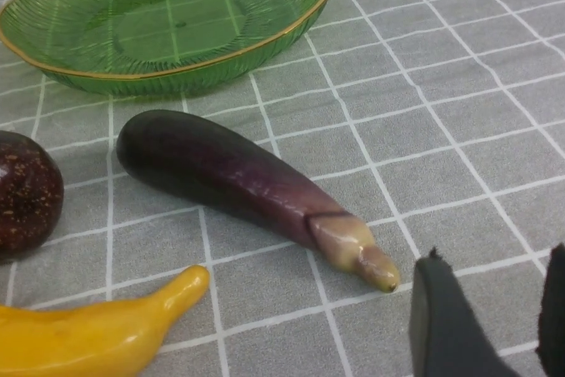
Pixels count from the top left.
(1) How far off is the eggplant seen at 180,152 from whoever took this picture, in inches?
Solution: approx. 11.1in
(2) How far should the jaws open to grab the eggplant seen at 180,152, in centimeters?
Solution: approx. 3.3cm
